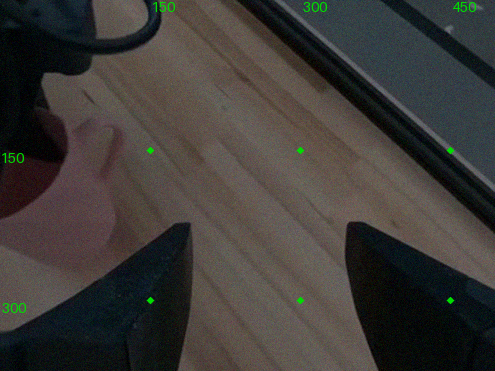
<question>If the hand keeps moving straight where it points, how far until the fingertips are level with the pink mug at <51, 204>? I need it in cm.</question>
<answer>14.8 cm in the pointing direction.</answer>
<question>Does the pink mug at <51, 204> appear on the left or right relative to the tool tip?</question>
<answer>I'm going with left.</answer>
